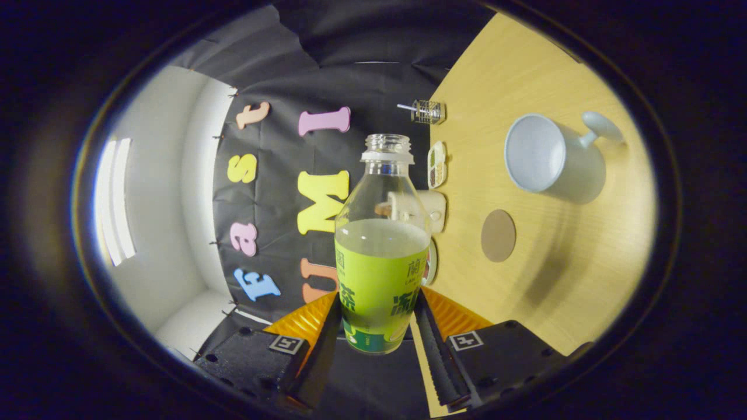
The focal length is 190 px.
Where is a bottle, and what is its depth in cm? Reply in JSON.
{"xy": [382, 220], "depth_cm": 10.0}
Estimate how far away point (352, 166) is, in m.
0.838
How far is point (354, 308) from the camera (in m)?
0.111
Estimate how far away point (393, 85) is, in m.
0.759
